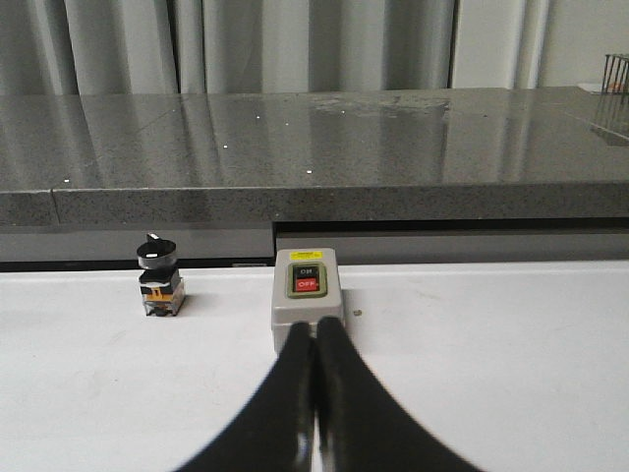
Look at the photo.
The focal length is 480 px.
What margin of depth does the surface at (211, 229) have over the surface at (75, 414)? Give it in mm. Return JSON.
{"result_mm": 187}
What margin of depth does the surface at (294, 22) have over the surface at (149, 444)? Give it in mm. Return JSON.
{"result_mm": 687}
Distance from the surface at (323, 98) to the surface at (262, 49)? Give it in mm. Return JSON.
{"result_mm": 196}
How far back from the lens is the surface at (323, 98)? Give it in mm. Return JSON.
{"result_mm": 995}
Estimate, in the real 3D scene, the distance from the surface at (149, 444) to the surface at (294, 22). Give it in mm. Return JSON.
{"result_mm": 895}
How far from the camera would you say the surface at (261, 53) is? Give it in mm. Return JSON.
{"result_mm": 1073}
